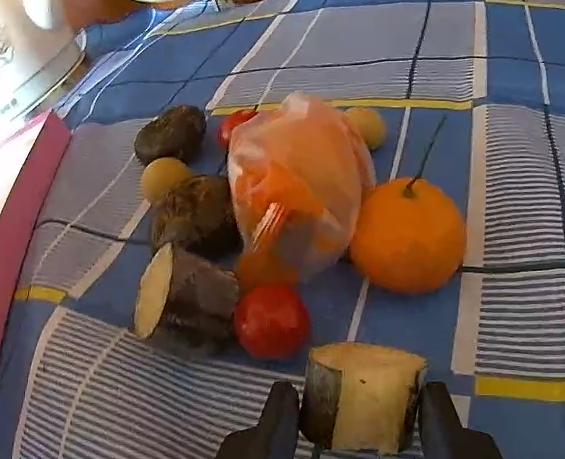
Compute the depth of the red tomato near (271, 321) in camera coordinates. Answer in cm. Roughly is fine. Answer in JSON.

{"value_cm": 15}

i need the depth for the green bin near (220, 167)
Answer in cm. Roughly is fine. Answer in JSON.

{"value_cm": null}

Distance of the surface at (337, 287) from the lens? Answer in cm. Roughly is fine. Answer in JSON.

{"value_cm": 17}

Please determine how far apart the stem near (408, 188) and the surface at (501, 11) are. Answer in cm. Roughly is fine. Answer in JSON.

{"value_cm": 24}

